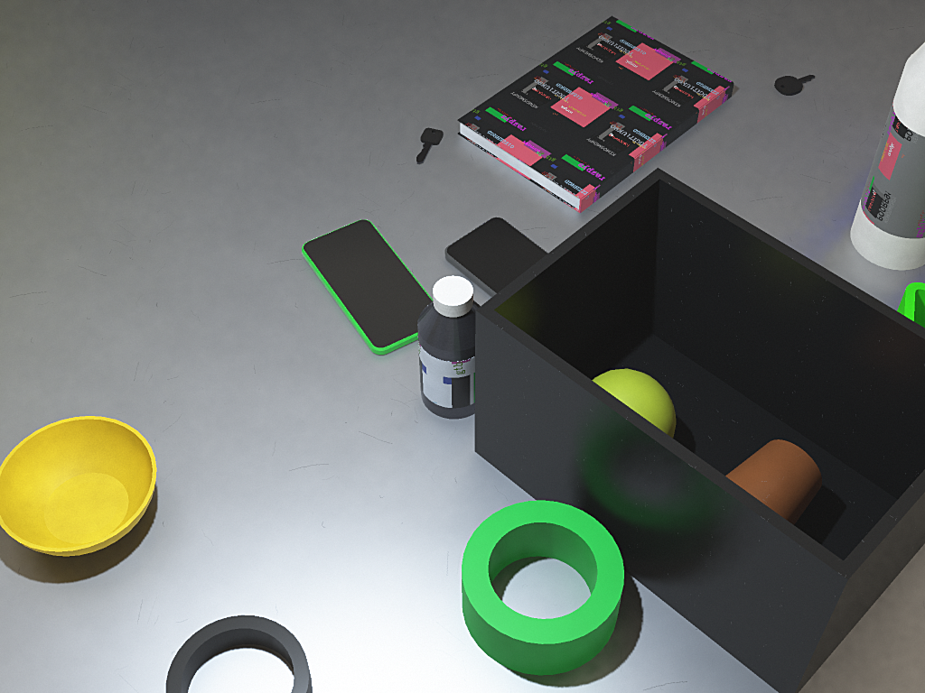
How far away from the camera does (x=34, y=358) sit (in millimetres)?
1059

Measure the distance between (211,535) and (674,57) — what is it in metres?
0.684

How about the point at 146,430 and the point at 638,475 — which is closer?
the point at 638,475

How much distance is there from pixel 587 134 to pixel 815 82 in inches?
10.26

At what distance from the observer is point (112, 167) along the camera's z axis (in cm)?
120.9

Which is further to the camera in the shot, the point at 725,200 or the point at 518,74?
the point at 518,74

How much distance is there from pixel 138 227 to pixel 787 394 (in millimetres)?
596

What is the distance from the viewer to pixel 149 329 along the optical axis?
1.079 metres

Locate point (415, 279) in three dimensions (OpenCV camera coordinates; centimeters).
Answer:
(-4.2, -5.9, 110.4)

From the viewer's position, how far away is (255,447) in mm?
1000

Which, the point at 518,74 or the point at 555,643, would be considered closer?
the point at 555,643

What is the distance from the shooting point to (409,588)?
92.0cm

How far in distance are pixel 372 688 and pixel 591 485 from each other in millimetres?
207

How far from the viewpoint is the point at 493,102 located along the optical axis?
4.068 ft

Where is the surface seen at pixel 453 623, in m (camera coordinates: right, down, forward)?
(-0.006, 0.198, 0.902)

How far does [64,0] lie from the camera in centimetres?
138.1

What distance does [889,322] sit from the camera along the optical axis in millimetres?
862
